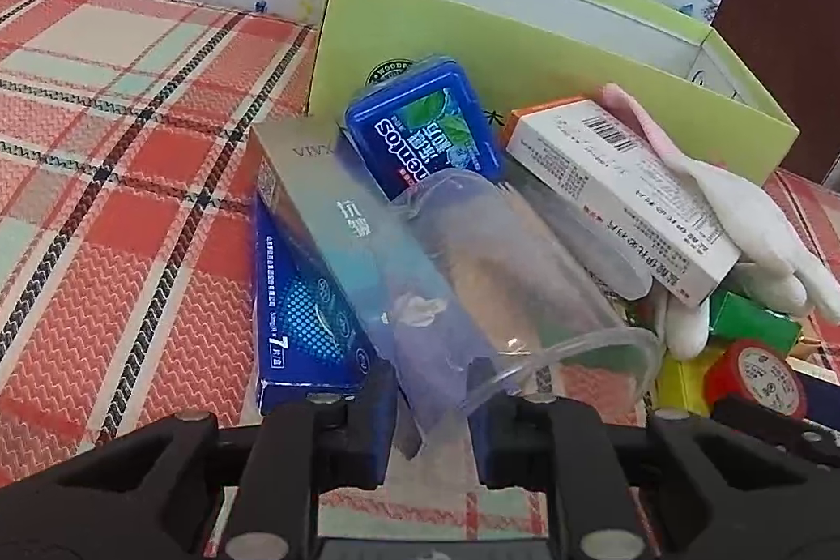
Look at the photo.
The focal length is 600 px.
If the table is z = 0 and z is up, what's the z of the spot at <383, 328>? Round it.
4 centimeters
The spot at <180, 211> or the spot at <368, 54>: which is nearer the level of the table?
The spot at <180, 211>
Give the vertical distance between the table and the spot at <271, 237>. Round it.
2 centimeters
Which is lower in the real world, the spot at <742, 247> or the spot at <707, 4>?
The spot at <742, 247>
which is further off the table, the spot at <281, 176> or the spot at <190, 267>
The spot at <281, 176>
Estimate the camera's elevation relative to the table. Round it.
18 centimeters
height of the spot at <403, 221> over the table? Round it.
4 centimeters
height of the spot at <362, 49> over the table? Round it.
5 centimeters
